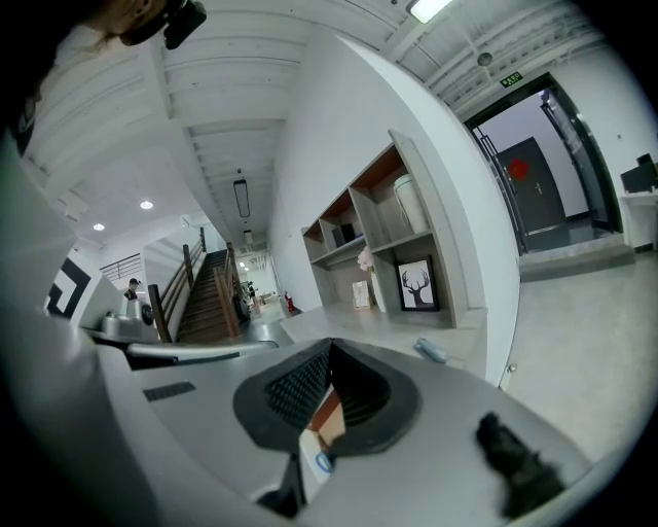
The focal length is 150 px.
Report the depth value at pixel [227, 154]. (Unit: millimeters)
1663 mm
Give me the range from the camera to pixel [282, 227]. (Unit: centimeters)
242.3 cm
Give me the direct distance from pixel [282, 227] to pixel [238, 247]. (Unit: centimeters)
282.8 cm
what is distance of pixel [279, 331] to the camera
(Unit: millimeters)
2135 mm
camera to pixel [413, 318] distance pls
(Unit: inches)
19.4 in
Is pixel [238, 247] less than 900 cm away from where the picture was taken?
yep
